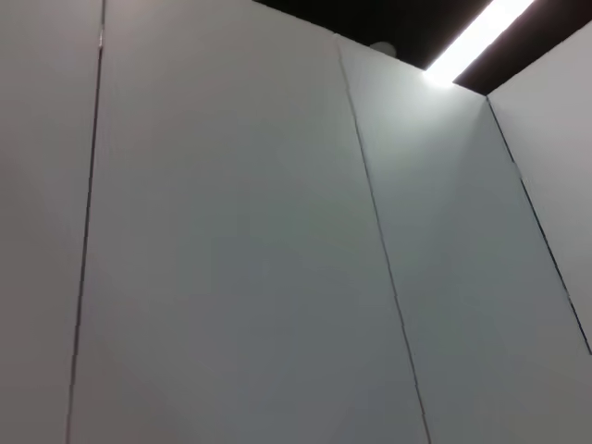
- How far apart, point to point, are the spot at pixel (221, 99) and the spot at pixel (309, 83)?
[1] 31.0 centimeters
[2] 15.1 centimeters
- 2
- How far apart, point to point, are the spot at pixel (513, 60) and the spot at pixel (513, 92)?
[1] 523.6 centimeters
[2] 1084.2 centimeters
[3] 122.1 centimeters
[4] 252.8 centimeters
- 3
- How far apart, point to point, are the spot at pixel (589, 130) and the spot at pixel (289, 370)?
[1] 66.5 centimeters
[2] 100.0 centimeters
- 1
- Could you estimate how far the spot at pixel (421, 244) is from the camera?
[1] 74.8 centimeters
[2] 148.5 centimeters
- 1
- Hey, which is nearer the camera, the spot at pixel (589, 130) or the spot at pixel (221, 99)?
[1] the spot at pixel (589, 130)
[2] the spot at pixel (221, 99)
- 2
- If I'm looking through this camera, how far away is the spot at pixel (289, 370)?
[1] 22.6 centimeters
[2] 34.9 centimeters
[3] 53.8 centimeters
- 3
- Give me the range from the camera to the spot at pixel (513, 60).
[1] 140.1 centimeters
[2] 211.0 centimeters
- 2
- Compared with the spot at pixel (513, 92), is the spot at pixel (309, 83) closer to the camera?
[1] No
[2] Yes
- 2
